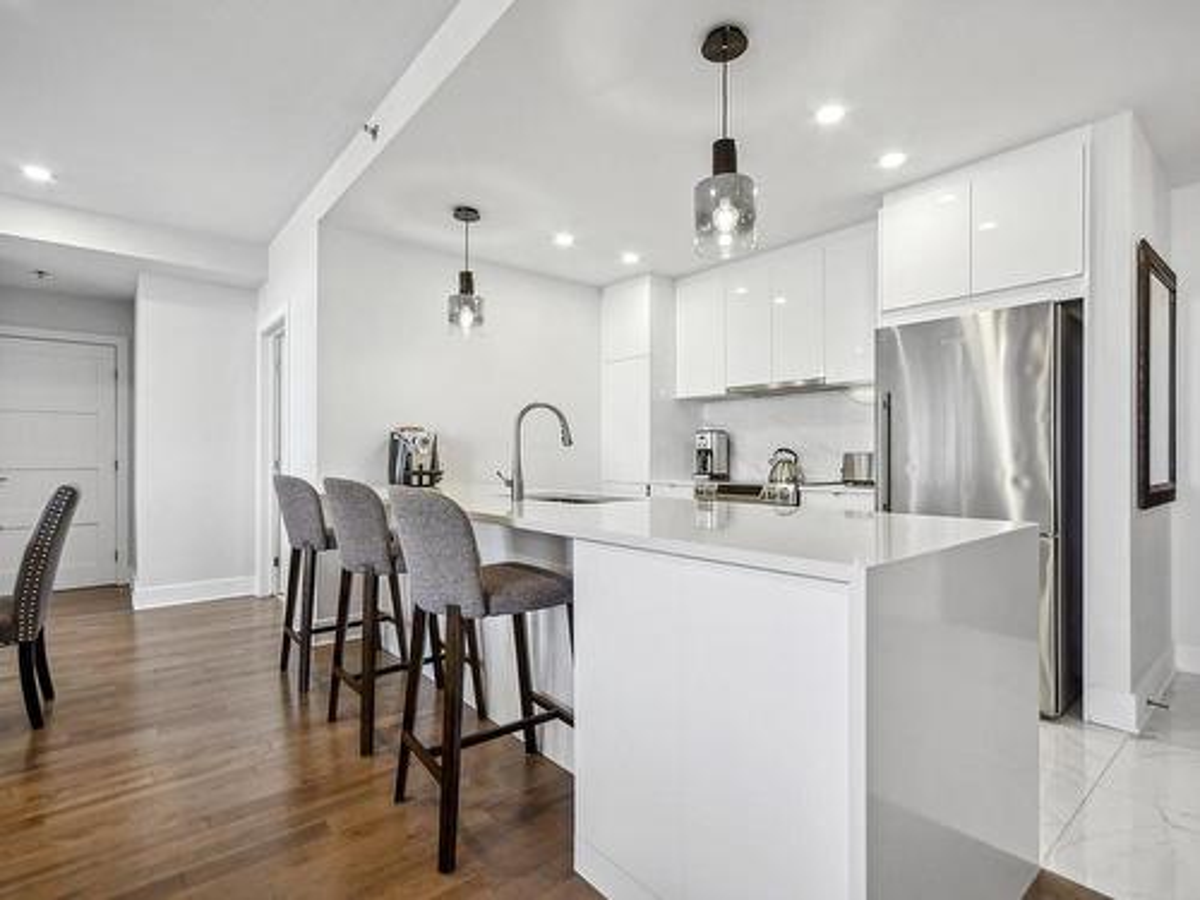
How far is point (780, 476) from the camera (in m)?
4.285
